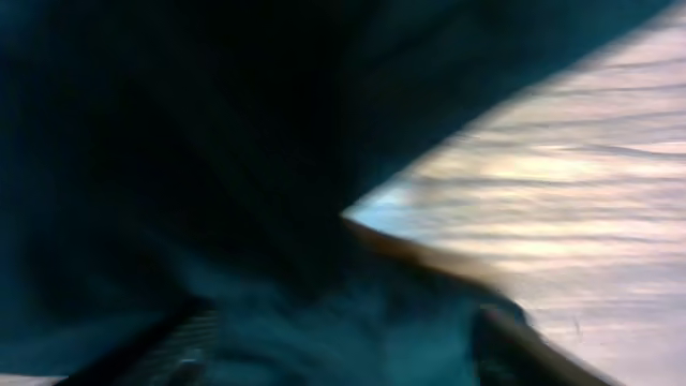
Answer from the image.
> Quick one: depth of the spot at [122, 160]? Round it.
about 9 centimetres
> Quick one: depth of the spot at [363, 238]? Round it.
about 11 centimetres
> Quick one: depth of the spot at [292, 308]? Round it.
about 12 centimetres
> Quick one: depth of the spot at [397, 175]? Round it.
about 10 centimetres
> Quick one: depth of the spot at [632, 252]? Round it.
about 14 centimetres
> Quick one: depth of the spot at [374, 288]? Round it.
about 13 centimetres
